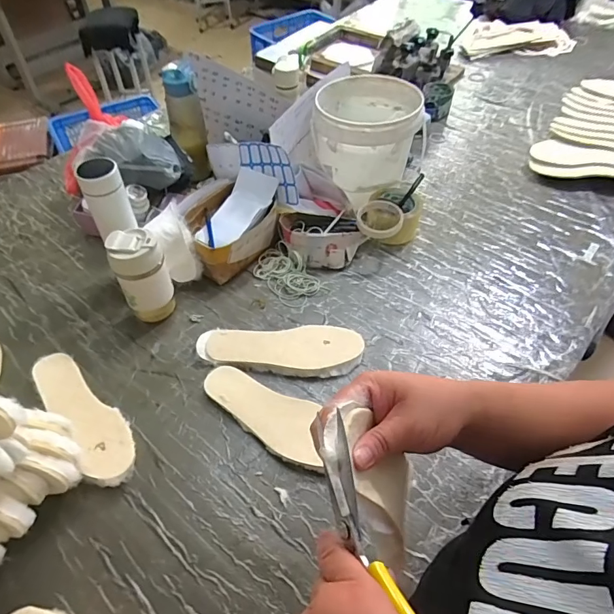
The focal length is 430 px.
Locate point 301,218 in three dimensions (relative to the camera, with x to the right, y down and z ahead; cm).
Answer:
(-1.3, -16.9, 86.0)

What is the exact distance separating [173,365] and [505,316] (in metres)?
0.568

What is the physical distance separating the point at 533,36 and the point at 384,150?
1014mm

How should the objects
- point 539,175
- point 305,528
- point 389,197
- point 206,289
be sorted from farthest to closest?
point 539,175
point 389,197
point 206,289
point 305,528

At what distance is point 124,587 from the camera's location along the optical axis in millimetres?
465

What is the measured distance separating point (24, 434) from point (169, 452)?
0.605 feet

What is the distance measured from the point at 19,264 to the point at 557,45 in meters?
1.634

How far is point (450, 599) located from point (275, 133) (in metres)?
0.782

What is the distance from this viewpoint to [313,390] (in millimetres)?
661

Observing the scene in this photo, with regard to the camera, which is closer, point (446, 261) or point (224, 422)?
point (224, 422)

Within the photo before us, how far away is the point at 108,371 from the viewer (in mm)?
676

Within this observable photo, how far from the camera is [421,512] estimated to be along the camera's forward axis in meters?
0.532

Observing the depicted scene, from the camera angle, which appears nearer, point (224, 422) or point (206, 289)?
point (224, 422)

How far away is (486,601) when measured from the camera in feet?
0.759

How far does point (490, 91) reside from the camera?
52.77 inches

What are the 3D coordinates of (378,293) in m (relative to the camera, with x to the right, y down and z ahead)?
(0.129, -0.020, 0.808)

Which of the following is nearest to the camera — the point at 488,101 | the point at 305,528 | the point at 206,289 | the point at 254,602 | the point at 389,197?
the point at 254,602

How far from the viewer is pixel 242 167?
2.878ft

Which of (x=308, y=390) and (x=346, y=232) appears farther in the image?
(x=346, y=232)

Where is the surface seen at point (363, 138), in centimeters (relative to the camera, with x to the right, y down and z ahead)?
(10.1, -30.4, 82.9)

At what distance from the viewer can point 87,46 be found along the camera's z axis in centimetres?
225.5

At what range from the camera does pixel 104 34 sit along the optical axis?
224.7cm

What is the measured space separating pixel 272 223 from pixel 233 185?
124 mm
